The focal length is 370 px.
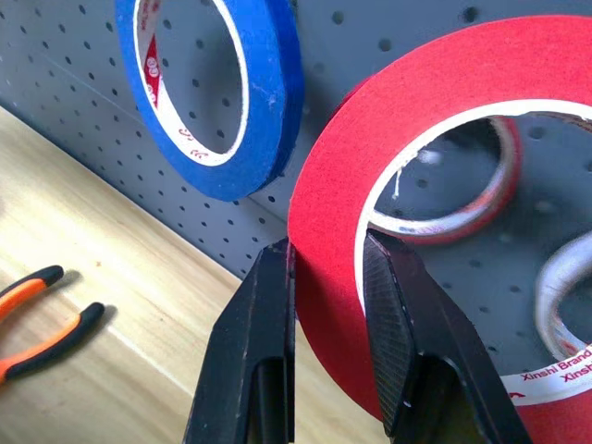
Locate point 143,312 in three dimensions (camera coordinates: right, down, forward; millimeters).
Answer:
(-116, 71, 284)

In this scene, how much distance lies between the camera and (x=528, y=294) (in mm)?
203

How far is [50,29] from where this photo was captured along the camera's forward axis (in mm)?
279

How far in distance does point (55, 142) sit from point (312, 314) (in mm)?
407

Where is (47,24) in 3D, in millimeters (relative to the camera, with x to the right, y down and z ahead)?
(-190, -153, 278)

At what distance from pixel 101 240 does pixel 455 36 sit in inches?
12.33

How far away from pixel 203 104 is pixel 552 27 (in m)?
0.21

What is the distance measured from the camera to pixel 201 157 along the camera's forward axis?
0.17 metres

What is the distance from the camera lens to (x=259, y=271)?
0.08 meters

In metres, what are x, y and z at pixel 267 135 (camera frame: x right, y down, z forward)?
(-0.009, -0.031, 0.133)

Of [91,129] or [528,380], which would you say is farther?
[91,129]

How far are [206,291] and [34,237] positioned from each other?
0.490 ft

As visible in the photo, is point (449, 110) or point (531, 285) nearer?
point (449, 110)

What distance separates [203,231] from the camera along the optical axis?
13.33 inches

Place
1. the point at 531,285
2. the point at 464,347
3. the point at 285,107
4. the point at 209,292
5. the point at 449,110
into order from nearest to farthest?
1. the point at 464,347
2. the point at 449,110
3. the point at 285,107
4. the point at 531,285
5. the point at 209,292

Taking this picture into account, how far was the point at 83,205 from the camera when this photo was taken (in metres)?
0.33

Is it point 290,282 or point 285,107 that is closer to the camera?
point 290,282

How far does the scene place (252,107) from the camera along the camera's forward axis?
5.12 inches

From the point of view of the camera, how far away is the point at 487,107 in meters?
0.08

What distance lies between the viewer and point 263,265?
0.08 m

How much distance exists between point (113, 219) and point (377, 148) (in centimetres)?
30.1

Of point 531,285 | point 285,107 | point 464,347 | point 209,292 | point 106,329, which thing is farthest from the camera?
point 209,292

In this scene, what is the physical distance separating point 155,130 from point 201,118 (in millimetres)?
74
